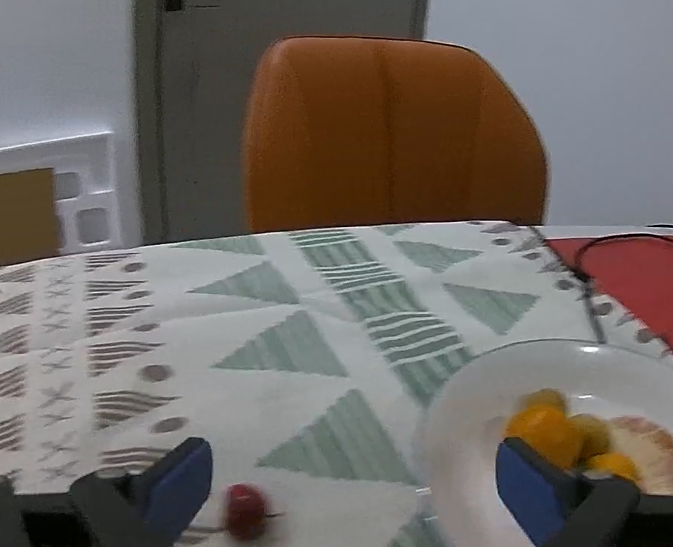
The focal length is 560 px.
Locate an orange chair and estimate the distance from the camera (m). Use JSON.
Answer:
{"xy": [392, 139], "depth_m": 0.793}

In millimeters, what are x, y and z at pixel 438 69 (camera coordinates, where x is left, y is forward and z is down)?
(-153, 793, -313)

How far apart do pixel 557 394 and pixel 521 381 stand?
22mm

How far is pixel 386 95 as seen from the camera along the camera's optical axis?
0.777 metres

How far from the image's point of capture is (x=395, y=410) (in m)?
0.307

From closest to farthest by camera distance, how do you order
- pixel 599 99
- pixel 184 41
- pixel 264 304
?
pixel 264 304 → pixel 599 99 → pixel 184 41

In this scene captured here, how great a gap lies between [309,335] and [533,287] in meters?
0.204

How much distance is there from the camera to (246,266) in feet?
1.447

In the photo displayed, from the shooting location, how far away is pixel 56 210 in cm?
149.6

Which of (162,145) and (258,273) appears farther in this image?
(162,145)

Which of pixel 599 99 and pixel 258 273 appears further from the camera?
pixel 599 99

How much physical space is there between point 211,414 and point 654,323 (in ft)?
1.235

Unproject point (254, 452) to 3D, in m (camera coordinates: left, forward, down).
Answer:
(0.043, 0.270, 0.091)

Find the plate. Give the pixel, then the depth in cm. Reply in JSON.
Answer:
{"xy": [467, 414], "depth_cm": 26.9}

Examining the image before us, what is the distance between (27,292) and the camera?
0.391 m

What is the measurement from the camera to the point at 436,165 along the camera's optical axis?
0.815 m

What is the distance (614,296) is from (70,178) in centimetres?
151.4

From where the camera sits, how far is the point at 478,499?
0.788ft

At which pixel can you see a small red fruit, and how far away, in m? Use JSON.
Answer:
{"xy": [245, 511], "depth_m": 0.222}

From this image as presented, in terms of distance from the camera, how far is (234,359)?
0.335m
